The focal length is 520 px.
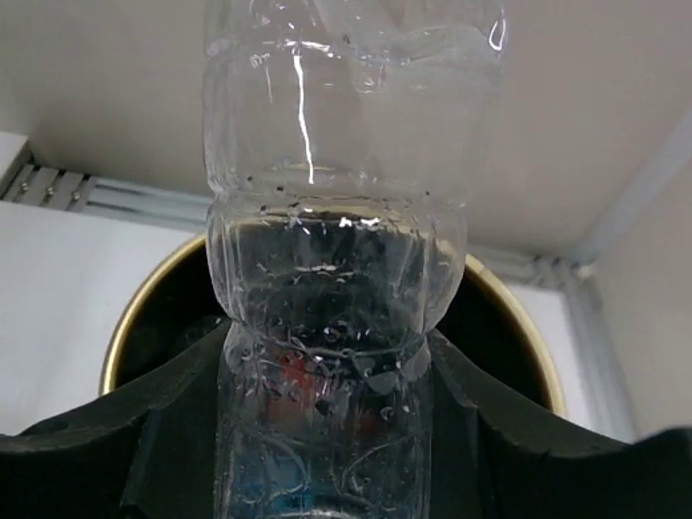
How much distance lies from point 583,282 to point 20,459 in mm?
744

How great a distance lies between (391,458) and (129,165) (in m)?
0.63

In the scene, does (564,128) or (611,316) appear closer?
(564,128)

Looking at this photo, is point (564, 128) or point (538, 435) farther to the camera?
point (564, 128)

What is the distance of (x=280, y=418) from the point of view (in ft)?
0.38

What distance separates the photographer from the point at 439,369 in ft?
0.36

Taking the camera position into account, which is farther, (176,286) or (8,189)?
(8,189)

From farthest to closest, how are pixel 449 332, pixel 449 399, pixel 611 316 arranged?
pixel 611 316 > pixel 449 332 > pixel 449 399

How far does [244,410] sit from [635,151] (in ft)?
2.07

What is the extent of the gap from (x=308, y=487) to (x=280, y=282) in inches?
1.82

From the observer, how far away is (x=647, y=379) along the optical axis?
0.58 m

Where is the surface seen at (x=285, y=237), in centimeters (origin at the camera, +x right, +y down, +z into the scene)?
(-1.4, -0.5, 12.4)

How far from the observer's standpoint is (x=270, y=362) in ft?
0.39

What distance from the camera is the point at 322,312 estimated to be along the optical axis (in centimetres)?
12.2

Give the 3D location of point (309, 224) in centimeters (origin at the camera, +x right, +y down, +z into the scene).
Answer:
(-0.9, -0.8, 12.4)

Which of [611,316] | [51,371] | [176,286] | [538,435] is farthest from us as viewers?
[611,316]

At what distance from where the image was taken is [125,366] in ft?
0.78

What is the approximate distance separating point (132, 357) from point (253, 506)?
0.504 feet

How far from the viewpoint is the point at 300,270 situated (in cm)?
12.4

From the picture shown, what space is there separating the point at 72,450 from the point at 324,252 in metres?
0.07

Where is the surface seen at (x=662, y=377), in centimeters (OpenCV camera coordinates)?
(34.6, 12.9, 56.4)

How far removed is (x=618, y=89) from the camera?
1.803ft

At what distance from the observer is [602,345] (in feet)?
2.10
